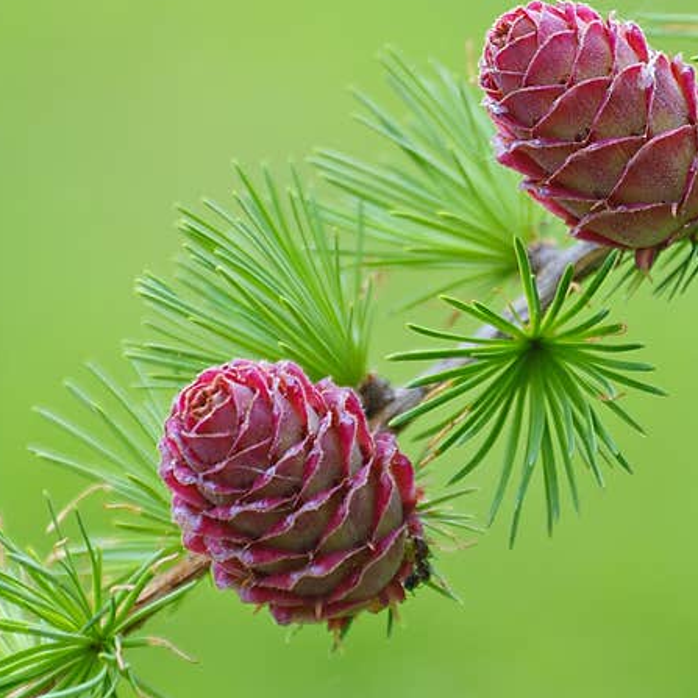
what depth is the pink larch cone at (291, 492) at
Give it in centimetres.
20.9 cm
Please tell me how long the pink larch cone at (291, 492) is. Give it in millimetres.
25 mm
